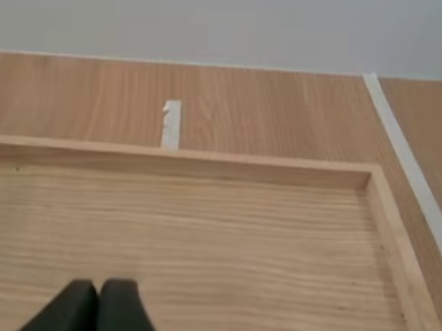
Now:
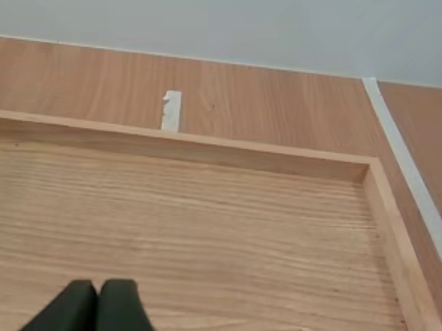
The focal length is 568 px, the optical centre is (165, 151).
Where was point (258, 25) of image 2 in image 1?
[256, 29]
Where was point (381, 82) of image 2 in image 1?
[382, 78]
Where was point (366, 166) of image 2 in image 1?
[368, 175]
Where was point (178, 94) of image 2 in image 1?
[177, 103]
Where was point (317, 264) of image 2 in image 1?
[321, 281]
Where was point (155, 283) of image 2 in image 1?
[159, 310]
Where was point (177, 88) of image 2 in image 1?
[176, 97]
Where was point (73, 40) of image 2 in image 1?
[70, 52]
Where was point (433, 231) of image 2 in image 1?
[438, 237]
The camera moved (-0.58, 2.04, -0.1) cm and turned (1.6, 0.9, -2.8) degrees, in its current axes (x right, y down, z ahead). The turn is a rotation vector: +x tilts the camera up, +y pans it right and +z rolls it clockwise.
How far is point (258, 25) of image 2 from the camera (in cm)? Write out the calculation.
Match in image 1: (256, 29)
Lens distortion: small
Without the rotation = (256, 29) rotated by (-1.6, -0.9, 2.8) degrees = (252, 50)
Shift in y = 50 - 25 = 25 px
Pixels from centre = 50 - 151 = -101 px
Depth = (focal length * move down - pixels from centre * move ahead) / shift = (568 * 2.04 - (-101) * (-0.1)) / 25 = (1158.72 - 10.1) / 25 = 1148.62 / 25 = 45.9 cm
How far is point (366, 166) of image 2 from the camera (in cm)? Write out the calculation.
Match in image 1: (368, 175)
Lens distortion: small
Without the rotation = (368, 175) rotated by (-1.6, -0.9, 2.8) degrees = (357, 200)
Shift in y = 200 - 166 = 34 px
Pixels from centre = 200 - 151 = 49 px
Depth = (focal length * move down - pixels from centre * move ahead) / shift = (568 * 2.04 - 49 * (-0.1)) / 34 = (1158.72 - (-4.9)) / 34 = 1163.62 / 34 = 34.2 cm
